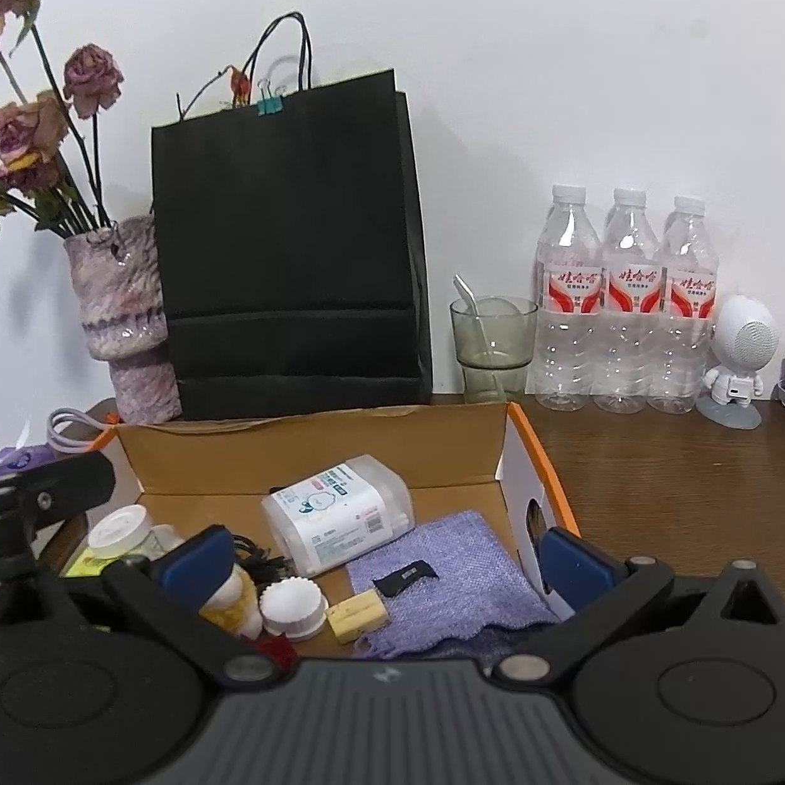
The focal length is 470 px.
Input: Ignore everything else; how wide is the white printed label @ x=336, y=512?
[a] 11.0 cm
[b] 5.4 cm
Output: [b] 5.4 cm
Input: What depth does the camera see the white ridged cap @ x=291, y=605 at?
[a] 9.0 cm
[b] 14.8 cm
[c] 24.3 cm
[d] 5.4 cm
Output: [c] 24.3 cm
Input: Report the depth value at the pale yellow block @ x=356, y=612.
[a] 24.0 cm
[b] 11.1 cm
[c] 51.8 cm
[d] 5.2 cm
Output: [a] 24.0 cm
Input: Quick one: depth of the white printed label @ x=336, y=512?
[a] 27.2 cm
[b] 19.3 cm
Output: [a] 27.2 cm
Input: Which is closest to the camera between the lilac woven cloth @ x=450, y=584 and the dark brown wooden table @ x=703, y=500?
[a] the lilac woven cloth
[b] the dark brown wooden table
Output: [a] the lilac woven cloth
